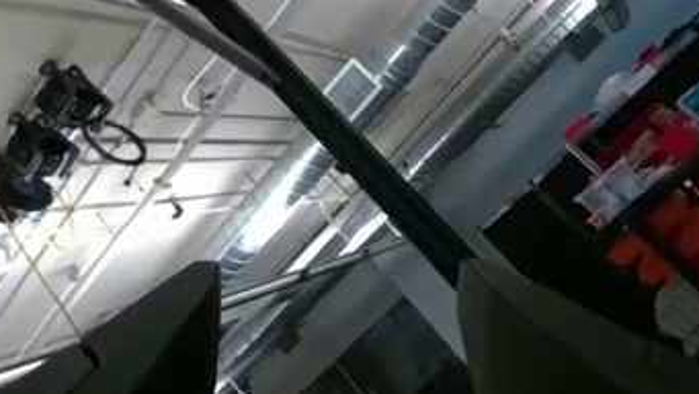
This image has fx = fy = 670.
the surface at column 144, row 87 z distance from camera (meters): 3.19
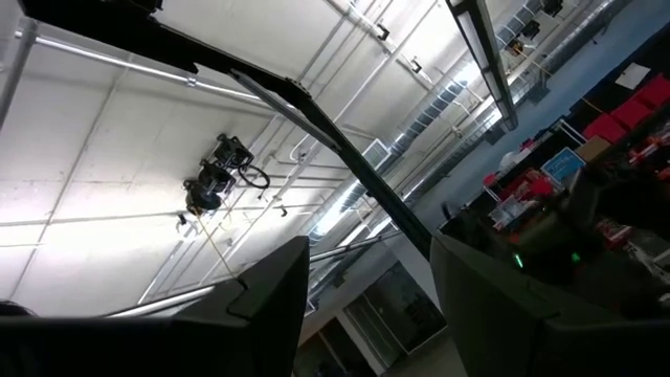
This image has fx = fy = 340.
the surface at column 465, row 120 z distance from camera (meters): 4.65
